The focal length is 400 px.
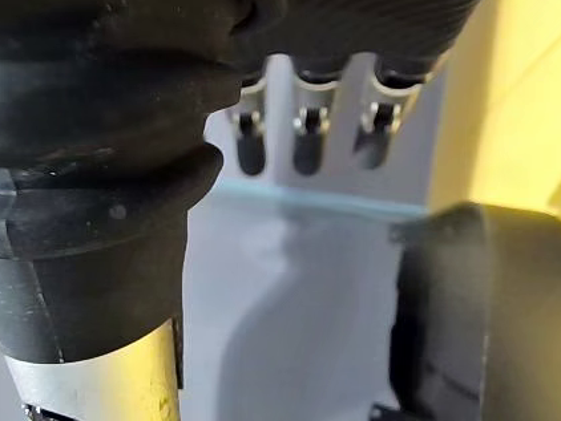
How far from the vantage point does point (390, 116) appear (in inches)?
5.92

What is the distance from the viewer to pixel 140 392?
77 mm

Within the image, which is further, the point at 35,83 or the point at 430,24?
the point at 430,24

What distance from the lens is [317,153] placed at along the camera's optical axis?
0.175 m

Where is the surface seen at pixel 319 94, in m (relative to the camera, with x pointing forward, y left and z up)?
(0.151, -0.014, 0.043)

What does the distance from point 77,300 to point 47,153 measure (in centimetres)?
2.6

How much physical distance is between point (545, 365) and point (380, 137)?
0.096m

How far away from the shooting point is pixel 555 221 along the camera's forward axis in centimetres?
17.3

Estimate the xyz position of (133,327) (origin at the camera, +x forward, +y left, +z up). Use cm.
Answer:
(7.0, 2.6, -2.1)

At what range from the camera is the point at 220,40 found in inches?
2.45

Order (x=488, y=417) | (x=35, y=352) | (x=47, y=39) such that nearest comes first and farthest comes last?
1. (x=47, y=39)
2. (x=35, y=352)
3. (x=488, y=417)

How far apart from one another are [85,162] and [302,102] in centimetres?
11.5

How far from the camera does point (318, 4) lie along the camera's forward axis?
8.1 centimetres

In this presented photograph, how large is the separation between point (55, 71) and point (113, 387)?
0.058 metres

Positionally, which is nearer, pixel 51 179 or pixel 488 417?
pixel 51 179

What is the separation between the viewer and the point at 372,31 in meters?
0.090

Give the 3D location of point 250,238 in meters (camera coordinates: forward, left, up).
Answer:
(0.849, 0.063, -0.059)

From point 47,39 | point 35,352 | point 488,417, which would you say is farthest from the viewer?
point 488,417

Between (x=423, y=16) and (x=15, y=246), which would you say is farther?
(x=423, y=16)

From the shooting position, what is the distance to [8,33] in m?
0.044

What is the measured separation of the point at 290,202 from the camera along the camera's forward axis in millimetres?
849

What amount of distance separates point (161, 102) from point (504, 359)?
141 millimetres
